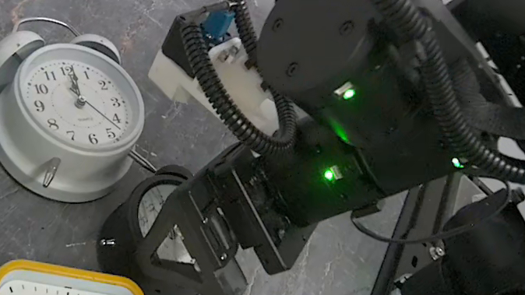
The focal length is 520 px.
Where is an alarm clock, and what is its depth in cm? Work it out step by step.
Location: (68, 110)
Edge pixels: (66, 43), (66, 201)
Apparent size = 201 − 43 = 158 px
Physical size ≈ 12.1 cm
Depth = focal length × physical size / apparent size = 520 × 12.1 / 158 = 39.8 cm
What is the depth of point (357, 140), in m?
0.226
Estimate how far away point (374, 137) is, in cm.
22.2
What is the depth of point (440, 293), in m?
0.445
